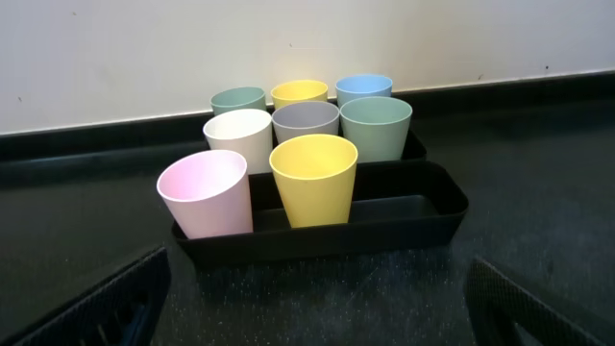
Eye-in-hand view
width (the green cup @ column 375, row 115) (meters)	0.077
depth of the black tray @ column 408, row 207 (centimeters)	35.2
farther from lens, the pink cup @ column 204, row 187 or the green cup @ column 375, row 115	green cup
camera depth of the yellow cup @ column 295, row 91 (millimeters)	493
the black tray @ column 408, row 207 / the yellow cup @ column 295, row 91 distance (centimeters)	25.6
